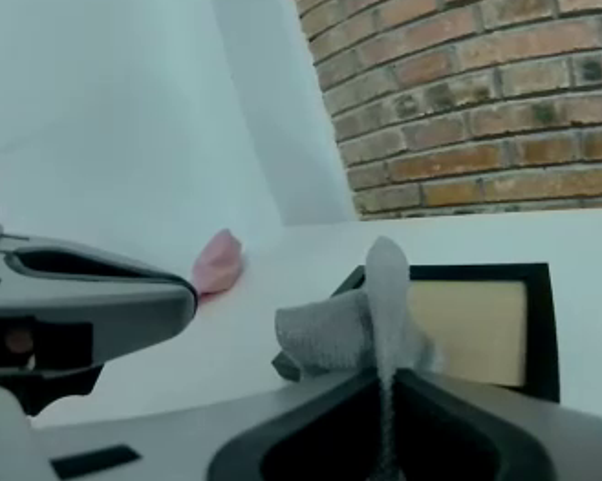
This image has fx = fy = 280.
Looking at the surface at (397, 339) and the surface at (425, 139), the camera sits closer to the surface at (397, 339).
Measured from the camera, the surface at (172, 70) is 50.7 cm away.
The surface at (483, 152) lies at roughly 39.3 cm from the camera.
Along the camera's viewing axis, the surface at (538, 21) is 24.1 cm out.
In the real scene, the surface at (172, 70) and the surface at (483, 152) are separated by 61.3 cm, point to point.
